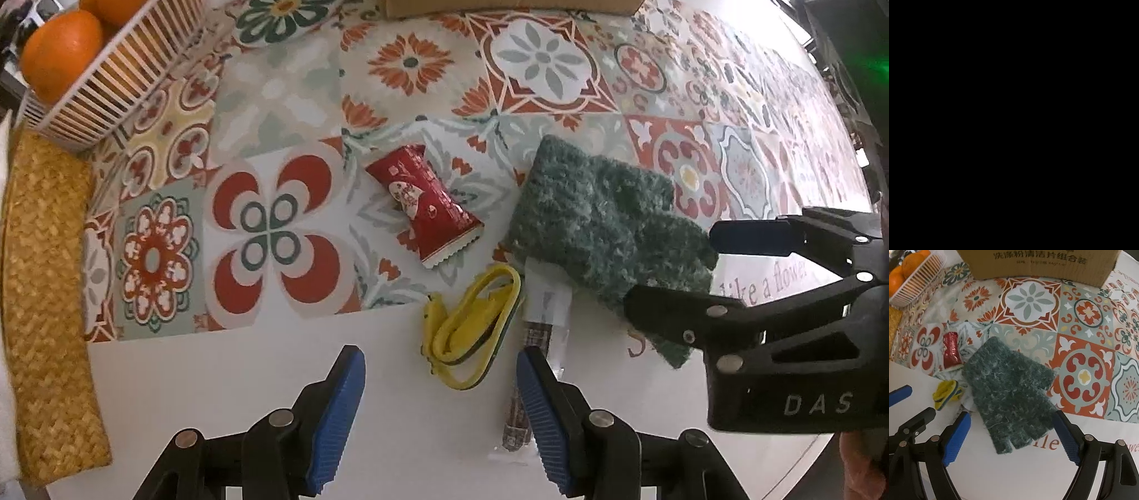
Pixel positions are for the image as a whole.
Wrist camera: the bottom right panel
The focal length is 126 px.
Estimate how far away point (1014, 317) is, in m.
0.16
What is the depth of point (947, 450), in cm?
6.5
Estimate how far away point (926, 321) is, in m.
0.20
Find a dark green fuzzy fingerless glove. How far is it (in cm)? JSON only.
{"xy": [1011, 393], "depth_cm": 13.6}
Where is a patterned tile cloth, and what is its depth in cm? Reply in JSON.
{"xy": [1087, 352], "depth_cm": 14.3}
